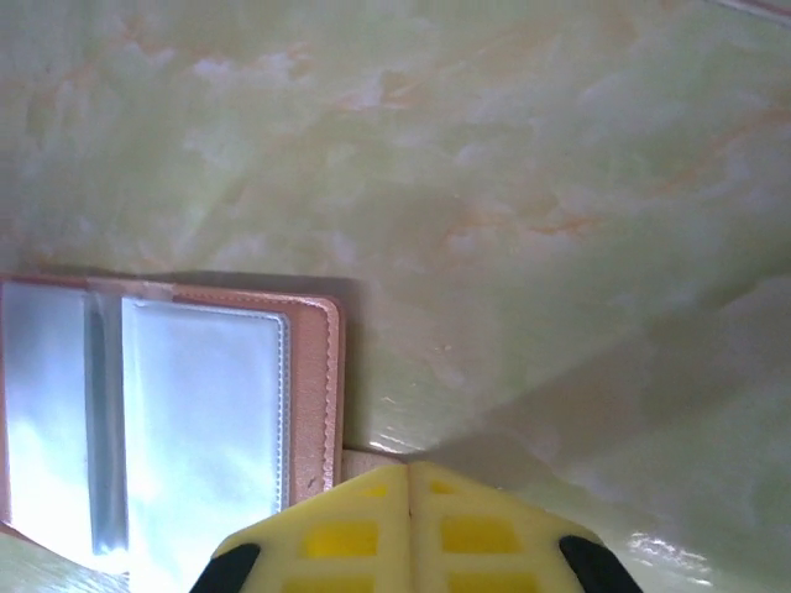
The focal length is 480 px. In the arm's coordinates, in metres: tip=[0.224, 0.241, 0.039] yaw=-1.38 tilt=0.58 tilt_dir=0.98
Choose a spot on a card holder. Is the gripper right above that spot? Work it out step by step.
Card holder: pixel (168, 413)
Where the gripper would land: (454, 441)
Error right in the image ~ -0.086 m
Error up in the image ~ 0.001 m
Image right, in the arm's axes = (cos(yaw), sin(yaw)) = (cos(-1.38), sin(-1.38)) = (0.190, -0.982)
Image up, in the arm's axes = (-sin(yaw), cos(yaw)) = (0.982, 0.190)
Move = error right * image right + error up * image up = -0.086 * (0.190, -0.982) + 0.001 * (0.982, 0.190) = (-0.015, 0.085) m
Target = tip + move = (0.224, 0.241) + (-0.015, 0.085) = (0.209, 0.326) m
Length of the move = sqrt((-0.015)**2 + 0.085**2) = 0.086 m
Lined up (within 0.02 m)? 0.086 >= 0.02, so no
